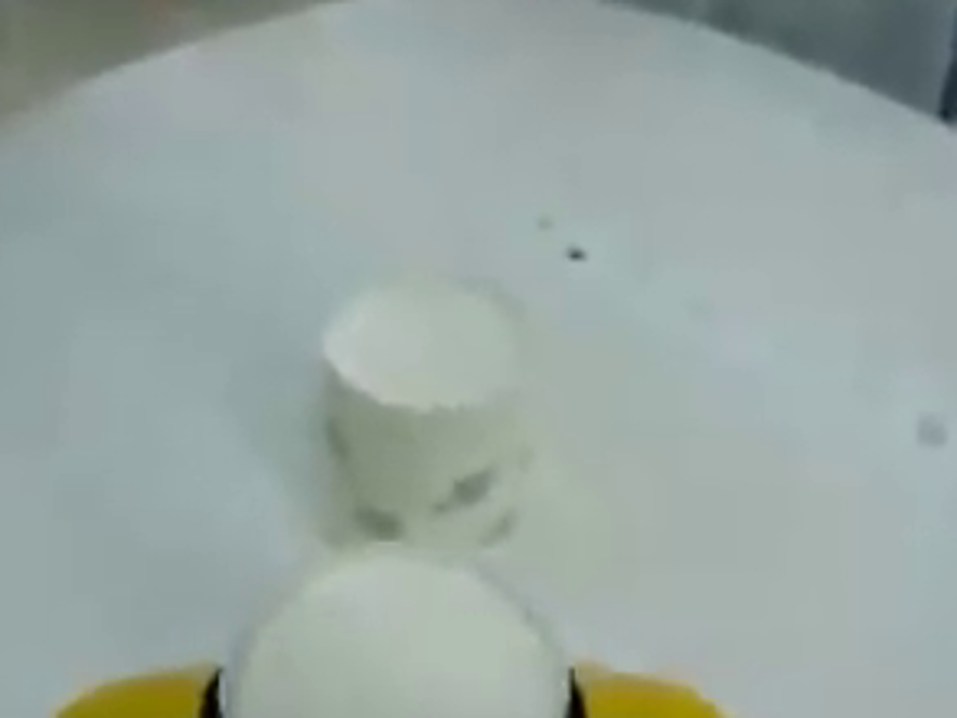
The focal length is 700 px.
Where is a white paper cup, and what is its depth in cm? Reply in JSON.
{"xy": [426, 357], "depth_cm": 16.4}
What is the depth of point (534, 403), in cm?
26.5
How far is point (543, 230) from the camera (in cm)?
35.8
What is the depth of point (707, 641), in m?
0.187
